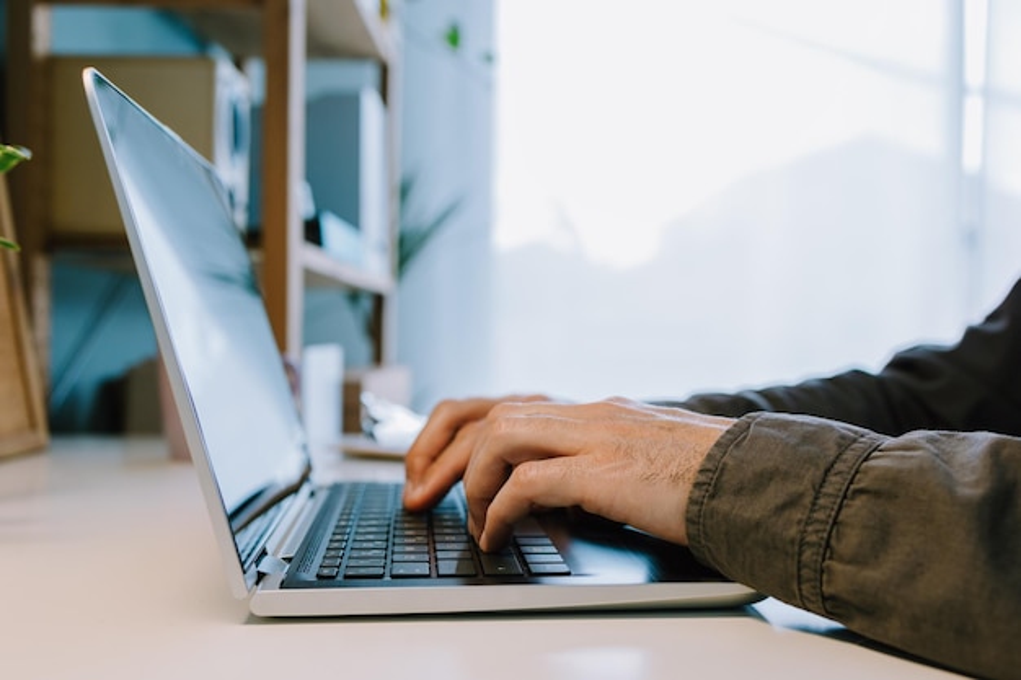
Distance (the laptop screen at [204, 304], the laptop keyboard at [423, 542]) (centimetres) = 15
distance camera to the laptop keyboard at [423, 542] (centimetres) = 59
the laptop screen at [204, 304] distance from viewpoint (centimetres) = 63
